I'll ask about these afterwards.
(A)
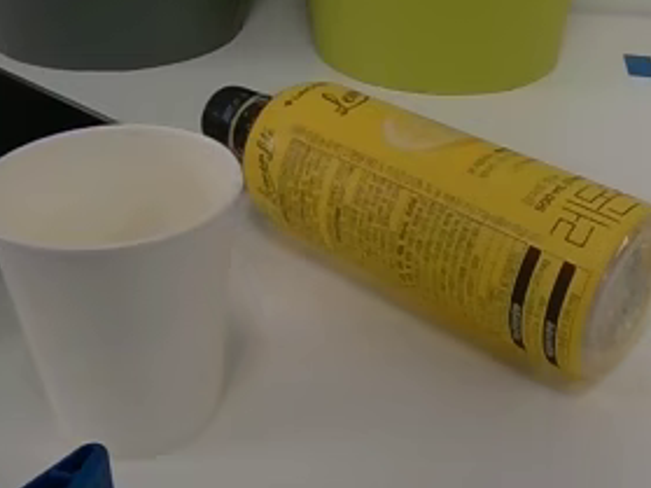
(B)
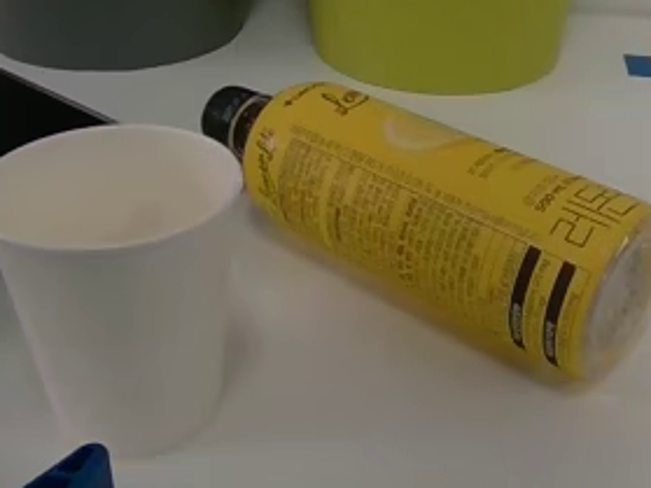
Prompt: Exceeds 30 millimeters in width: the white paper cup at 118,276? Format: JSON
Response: {"answer": true}

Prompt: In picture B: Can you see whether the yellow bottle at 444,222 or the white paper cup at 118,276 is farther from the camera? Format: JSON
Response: {"answer": "yellow bottle"}

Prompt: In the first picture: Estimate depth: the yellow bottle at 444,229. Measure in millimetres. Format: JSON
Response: {"answer_mm": 312}

